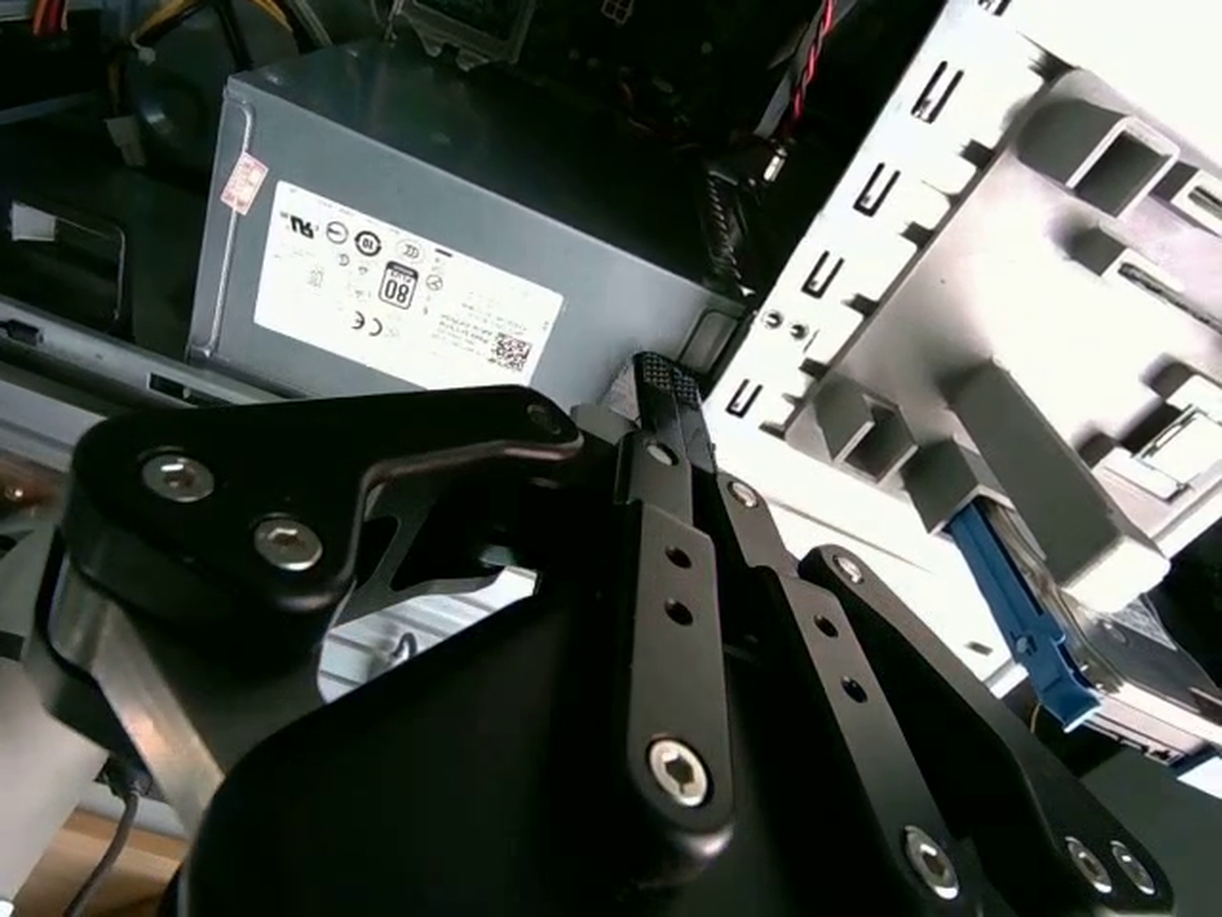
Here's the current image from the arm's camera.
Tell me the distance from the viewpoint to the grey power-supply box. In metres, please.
0.192m

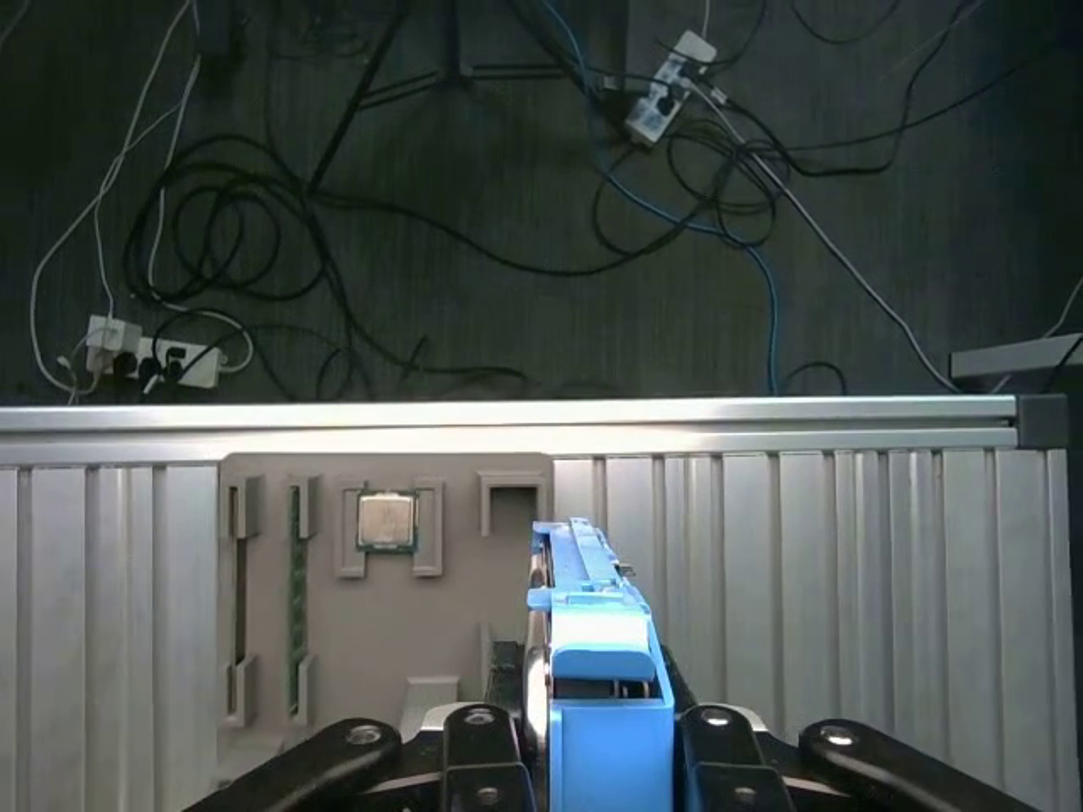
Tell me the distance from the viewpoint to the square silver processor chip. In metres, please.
0.406m

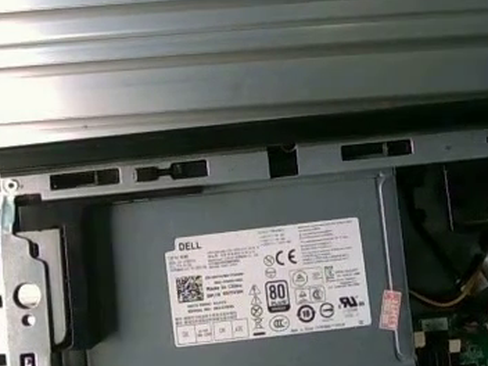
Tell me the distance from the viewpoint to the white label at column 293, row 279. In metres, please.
0.215m

